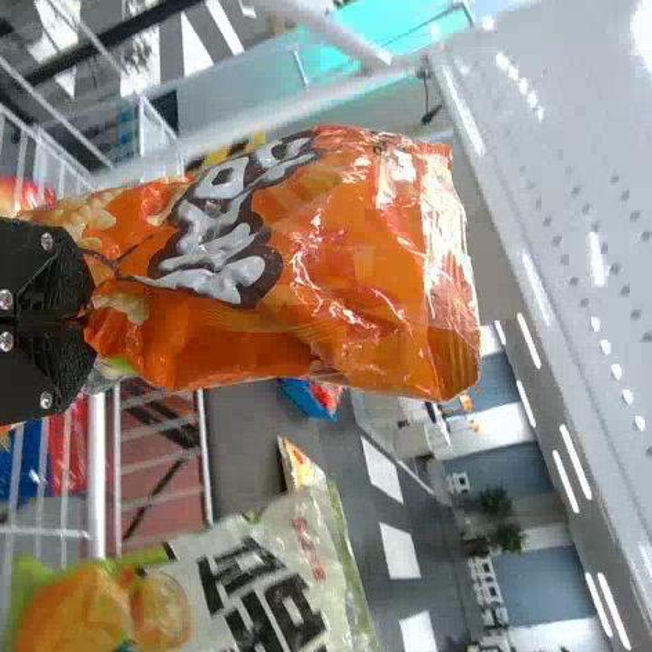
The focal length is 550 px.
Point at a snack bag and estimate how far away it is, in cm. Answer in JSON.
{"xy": [271, 583], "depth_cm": 31.1}
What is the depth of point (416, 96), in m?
1.80
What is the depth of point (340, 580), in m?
0.32
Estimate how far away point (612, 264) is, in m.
0.34
